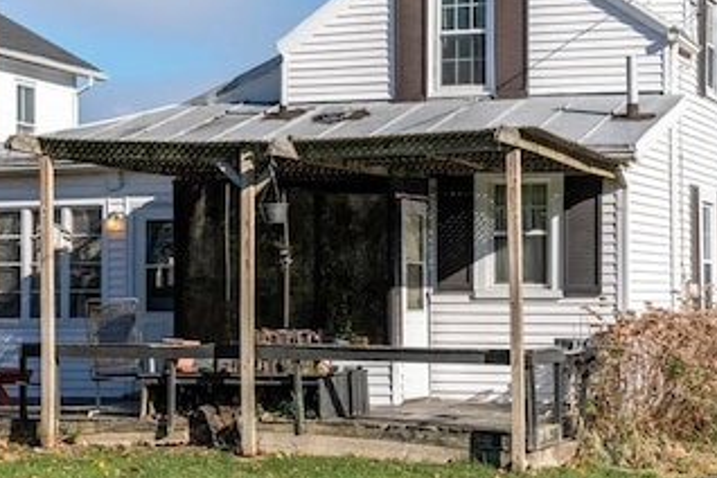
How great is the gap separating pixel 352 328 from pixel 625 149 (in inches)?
146

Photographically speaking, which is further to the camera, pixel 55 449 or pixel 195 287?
pixel 195 287

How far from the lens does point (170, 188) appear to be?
62.7 feet

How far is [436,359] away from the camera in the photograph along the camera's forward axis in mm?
13635

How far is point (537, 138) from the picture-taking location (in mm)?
13385

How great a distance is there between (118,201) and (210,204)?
1861 millimetres

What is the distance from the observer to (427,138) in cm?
1344

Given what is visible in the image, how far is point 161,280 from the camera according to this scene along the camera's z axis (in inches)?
749

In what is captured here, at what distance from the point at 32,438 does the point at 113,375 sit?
1.09 m

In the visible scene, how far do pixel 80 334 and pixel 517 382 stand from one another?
8.04 meters

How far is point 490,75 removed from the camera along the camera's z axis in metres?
18.6

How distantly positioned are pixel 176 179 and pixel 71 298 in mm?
2701

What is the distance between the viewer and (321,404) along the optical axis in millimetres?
14738

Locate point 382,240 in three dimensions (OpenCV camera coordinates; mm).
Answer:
(265, 12, 17205)

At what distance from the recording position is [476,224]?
17.3 metres

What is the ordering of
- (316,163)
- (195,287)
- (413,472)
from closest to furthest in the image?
(413,472) → (316,163) → (195,287)

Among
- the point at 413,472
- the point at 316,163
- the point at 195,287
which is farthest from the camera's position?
the point at 195,287

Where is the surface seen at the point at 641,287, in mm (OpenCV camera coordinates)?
(3184, 545, 17295)

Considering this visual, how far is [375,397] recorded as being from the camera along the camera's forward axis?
1706 centimetres

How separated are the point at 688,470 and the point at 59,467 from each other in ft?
17.7

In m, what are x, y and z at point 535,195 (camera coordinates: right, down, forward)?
(1.98, -0.49, 17.22)

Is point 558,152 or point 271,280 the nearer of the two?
point 558,152

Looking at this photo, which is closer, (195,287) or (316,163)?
(316,163)
